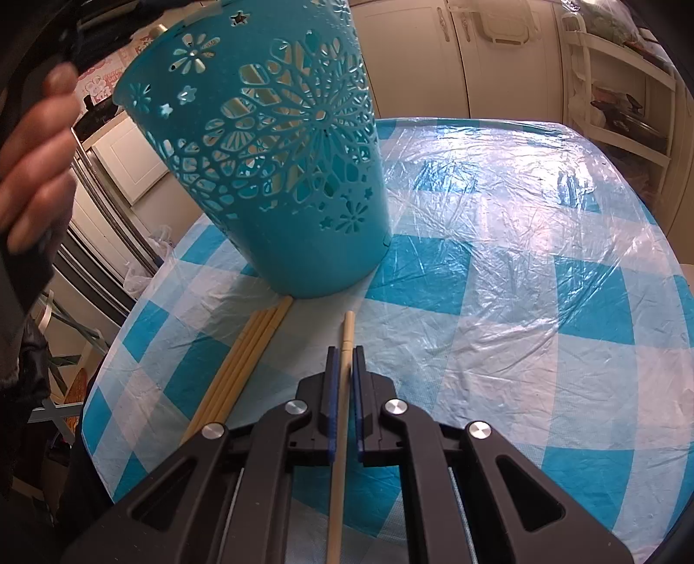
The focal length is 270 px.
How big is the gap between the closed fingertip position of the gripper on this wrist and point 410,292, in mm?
52

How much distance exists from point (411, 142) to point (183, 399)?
322 millimetres

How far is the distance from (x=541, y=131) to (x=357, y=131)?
0.932 feet

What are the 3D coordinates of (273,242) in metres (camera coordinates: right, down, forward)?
(-0.036, -0.023, 0.124)

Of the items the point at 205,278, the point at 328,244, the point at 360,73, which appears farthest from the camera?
the point at 205,278

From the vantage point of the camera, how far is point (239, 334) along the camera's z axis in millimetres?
164

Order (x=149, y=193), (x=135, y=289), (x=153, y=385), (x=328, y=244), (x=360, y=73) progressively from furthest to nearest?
1. (x=149, y=193)
2. (x=135, y=289)
3. (x=153, y=385)
4. (x=328, y=244)
5. (x=360, y=73)

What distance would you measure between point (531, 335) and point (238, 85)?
0.531ft

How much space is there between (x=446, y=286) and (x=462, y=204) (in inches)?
3.10

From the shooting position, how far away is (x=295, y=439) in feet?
0.228

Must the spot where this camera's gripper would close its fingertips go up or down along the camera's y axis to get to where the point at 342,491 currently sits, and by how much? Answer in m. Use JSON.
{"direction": "down", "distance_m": 0.049}

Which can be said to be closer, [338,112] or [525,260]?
[338,112]

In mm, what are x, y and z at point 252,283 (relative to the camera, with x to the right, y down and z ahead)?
(-71, -5, 192)

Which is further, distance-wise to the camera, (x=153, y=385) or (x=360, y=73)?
(x=153, y=385)

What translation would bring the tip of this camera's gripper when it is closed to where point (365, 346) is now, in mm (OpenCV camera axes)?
(9, -8, 5)

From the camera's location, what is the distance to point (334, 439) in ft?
0.232

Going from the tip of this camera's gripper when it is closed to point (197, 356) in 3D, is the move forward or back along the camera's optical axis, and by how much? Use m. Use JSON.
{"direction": "forward", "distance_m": 0.033}

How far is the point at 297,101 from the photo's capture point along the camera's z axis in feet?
0.252

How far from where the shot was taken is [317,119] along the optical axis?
3.39 inches

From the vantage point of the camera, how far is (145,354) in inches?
7.04

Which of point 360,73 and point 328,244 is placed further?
point 328,244

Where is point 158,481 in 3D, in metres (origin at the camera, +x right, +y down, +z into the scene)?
(-0.048, 0.049, 0.041)

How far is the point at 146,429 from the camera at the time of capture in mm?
131

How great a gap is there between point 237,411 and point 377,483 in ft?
0.277

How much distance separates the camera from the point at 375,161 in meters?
0.125

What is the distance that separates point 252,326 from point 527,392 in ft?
0.513

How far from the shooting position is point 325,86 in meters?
0.078
